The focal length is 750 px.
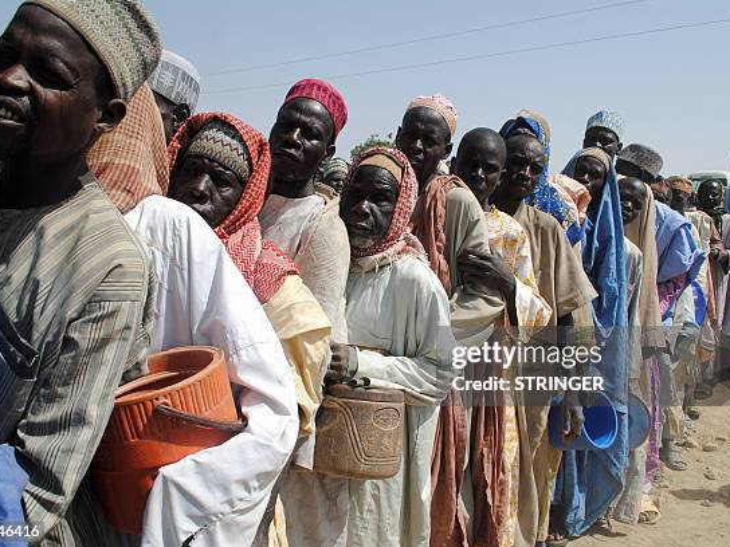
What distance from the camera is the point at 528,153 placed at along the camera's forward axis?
4144mm

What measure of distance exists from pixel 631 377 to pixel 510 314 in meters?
2.13

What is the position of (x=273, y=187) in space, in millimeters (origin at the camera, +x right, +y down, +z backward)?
(-369, -347, -3024)

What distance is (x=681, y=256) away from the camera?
6260 mm

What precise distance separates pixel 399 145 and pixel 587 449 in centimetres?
236

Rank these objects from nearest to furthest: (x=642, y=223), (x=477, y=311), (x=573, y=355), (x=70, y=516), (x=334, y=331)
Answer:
(x=70, y=516) < (x=334, y=331) < (x=477, y=311) < (x=573, y=355) < (x=642, y=223)

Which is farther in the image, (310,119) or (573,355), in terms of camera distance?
(573,355)

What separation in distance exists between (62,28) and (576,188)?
4030 mm

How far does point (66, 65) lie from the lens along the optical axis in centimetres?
129

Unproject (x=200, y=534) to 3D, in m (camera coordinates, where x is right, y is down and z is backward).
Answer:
(-0.32, 0.51, -1.48)

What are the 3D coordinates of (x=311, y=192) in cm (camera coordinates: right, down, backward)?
(-22, -33, -308)

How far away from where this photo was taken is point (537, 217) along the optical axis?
14.0 feet

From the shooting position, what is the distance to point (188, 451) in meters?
1.45

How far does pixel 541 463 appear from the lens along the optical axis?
4.46 m

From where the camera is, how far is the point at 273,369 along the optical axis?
1.61 metres

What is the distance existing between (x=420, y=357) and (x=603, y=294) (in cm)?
228

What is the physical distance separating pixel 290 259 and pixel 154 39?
49.2 inches

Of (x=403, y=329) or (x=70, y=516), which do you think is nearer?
(x=70, y=516)

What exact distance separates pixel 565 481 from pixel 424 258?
2.60 metres

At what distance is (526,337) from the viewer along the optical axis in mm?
3846

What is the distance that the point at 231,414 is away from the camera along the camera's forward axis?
5.02 feet

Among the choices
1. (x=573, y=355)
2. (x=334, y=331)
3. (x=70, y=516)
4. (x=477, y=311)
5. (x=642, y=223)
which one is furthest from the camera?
(x=642, y=223)
